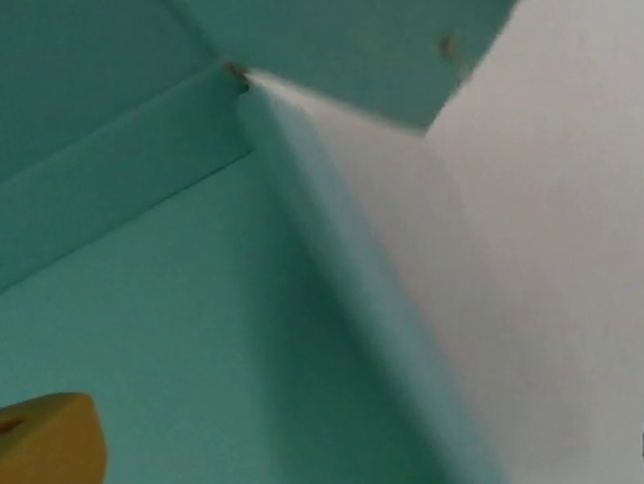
need distance the surface at column 319, row 254 to the surface at column 599, row 210
I need it in centimetres. Digits only.
6.6
need distance the surface at column 308, row 144 to the surface at column 414, row 278
I need it in centimetres. Digits only.
3.9
need distance the surface at column 322, row 445 to the surface at column 4, row 304
I need it in centimetres. Digits only.
7.9
what is distance of the surface at column 599, row 210 to the camera
I need it in centimetres. Digits only.
14.4
Estimate depth: the surface at column 322, row 445. I need it in centimetres. Digits only.
15.0
The surface at column 571, row 23 — depth? I need it in centimetres. Digits only.
14.3
Are the camera and the surface at column 4, row 304 more than 7 cm apart? Return a boolean.
True
Does the gap between the lens and the surface at column 414, row 278 exceed 30 cm? Return a boolean.
False
